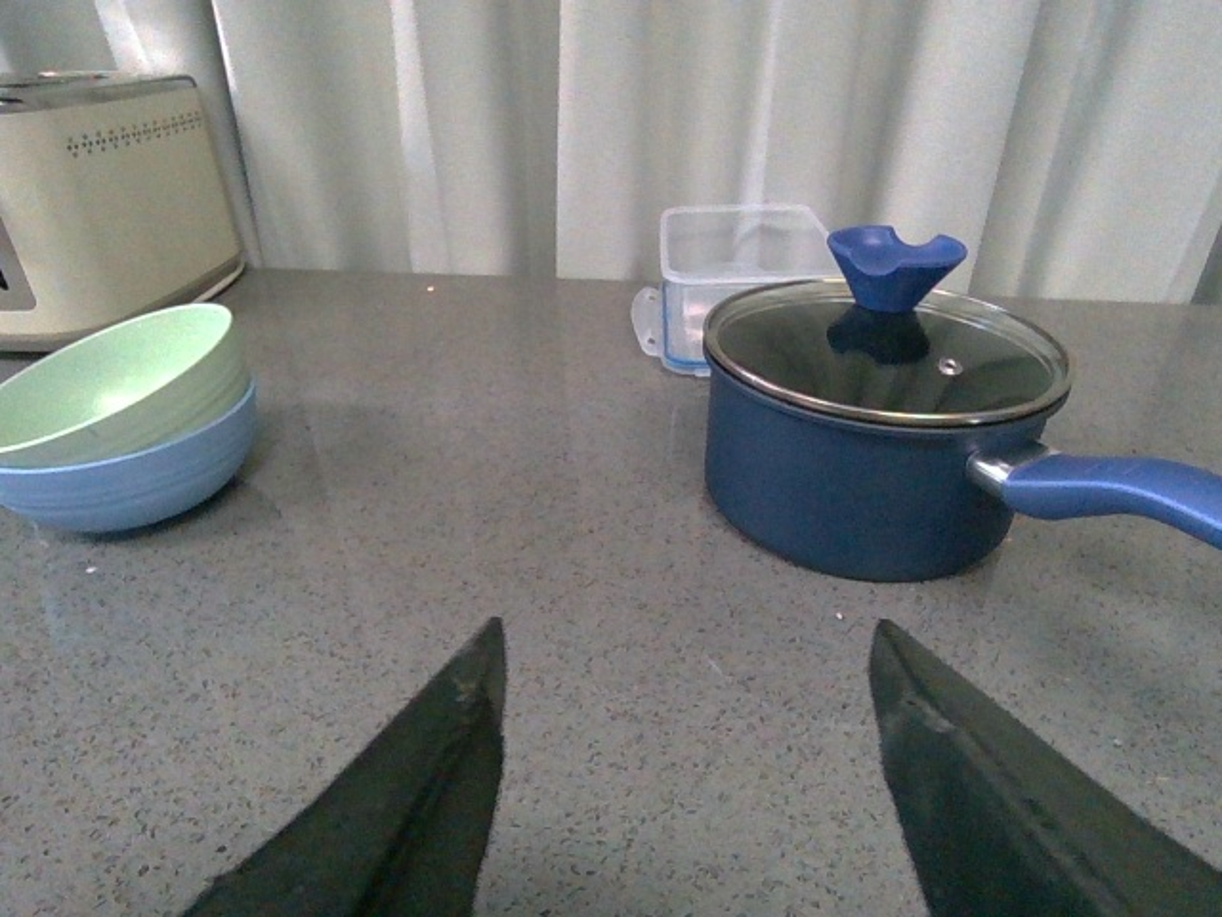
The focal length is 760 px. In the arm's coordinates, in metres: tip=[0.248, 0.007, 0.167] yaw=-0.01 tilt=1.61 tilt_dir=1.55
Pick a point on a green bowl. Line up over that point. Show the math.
Green bowl: pixel (58, 411)
Going straight down, the gripper lands: below the image
Error right in the image ≈ -0.313 m
Error up in the image ≈ 0.300 m
Image right, in the arm's axes = (cos(yaw), sin(yaw)) = (cos(-0.01), sin(-0.01)) = (1.000, -0.010)
Image up, in the arm's axes = (-sin(yaw), cos(yaw)) = (0.010, 1.000)
Move = error right × image right + error up × image up = -0.313 × (1.000, -0.010) + 0.300 × (0.010, 1.000) = (-0.310, 0.303) m
Target = tip + move = (0.248, 0.007) + (-0.310, 0.303) = (-0.062, 0.310) m
Distance to move = √((-0.310)² + 0.303²) = 0.433 m
Lined up before moving (within 0.02 m)? 0.433 ≥ 0.02, so no
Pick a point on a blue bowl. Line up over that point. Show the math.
Blue bowl: pixel (149, 486)
Going straight down, the gripper lands: below the image
Error right in the image ≈ -0.226 m
Error up in the image ≈ 0.230 m
Image right, in the arm's axes = (cos(yaw), sin(yaw)) = (cos(-0.01), sin(-0.01)) = (1.000, -0.010)
Image up, in the arm's axes = (-sin(yaw), cos(yaw)) = (0.010, 1.000)
Move = error right × image right + error up × image up = -0.226 × (1.000, -0.010) + 0.230 × (0.010, 1.000) = (-0.224, 0.232) m
Target = tip + move = (0.248, 0.007) + (-0.224, 0.232) = (0.024, 0.239) m
Distance to move = √((-0.224)² + 0.232²) = 0.322 m
Lined up before moving (within 0.02 m)? 0.322 ≥ 0.02, so no
